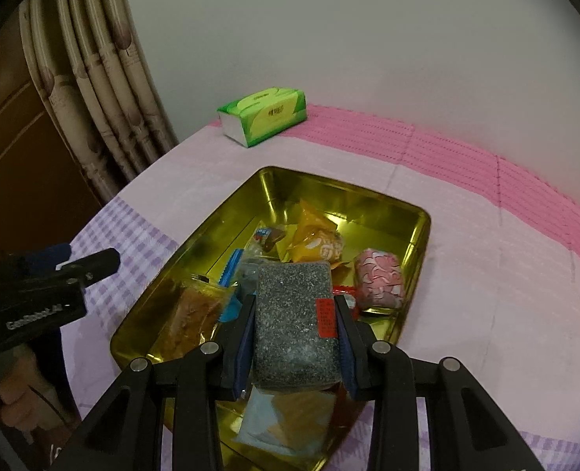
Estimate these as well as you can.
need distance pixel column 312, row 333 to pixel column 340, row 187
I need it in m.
0.153 meters
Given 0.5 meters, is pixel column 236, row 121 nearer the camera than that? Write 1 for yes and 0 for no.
1
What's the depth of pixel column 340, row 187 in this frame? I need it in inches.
8.5 inches
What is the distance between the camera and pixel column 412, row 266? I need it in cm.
18.3 centimeters
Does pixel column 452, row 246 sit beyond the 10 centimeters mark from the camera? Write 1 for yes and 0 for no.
1
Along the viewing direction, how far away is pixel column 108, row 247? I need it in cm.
28.5 centimeters
